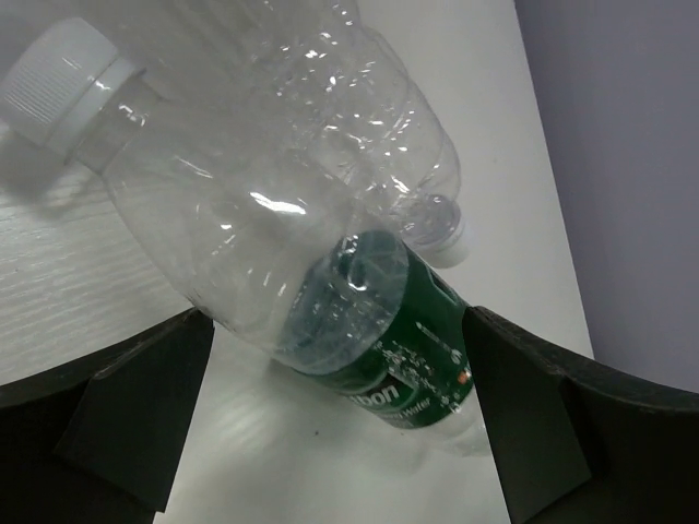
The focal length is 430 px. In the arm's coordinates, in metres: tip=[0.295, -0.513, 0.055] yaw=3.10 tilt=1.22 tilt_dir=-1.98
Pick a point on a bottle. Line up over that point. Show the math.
Bottle: at (391, 321)
Spot straight below the gripper: (335, 314)
Offset right in the image ≈ 0.006 m
Offset up in the image ≈ -0.003 m
Image right, in the arm's axes = (cos(yaw), sin(yaw)) = (cos(3.10), sin(3.10)) = (-0.999, 0.042)
Image up, in the arm's axes = (-sin(yaw), cos(yaw)) = (-0.042, -0.999)
Move = offset right * image right + offset up * image up = 0.006 * (-0.999, 0.042) + (-0.003) * (-0.042, -0.999) = (-0.006, 0.003) m
New position = tip + move = (0.295, -0.513) + (-0.006, 0.003) = (0.289, -0.510) m
Length of the move = sqrt((-0.006)^2 + 0.003^2) = 0.007 m
Lined up already (within 0.02 m)? 0.007 < 0.02, so yes
